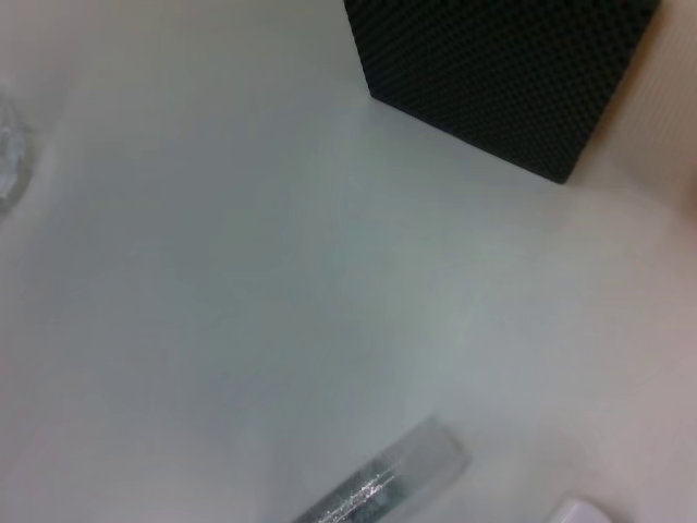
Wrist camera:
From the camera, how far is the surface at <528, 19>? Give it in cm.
13.6 cm
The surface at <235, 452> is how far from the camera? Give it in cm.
20.6 cm
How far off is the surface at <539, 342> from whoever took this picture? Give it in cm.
19.9 cm
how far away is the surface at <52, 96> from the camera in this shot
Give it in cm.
24.3 cm
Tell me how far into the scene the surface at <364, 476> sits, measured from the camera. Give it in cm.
19.1 cm
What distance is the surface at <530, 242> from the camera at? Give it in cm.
20.5 cm
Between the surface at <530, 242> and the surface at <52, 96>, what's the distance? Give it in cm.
17.7 cm
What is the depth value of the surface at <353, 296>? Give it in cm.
21.0 cm
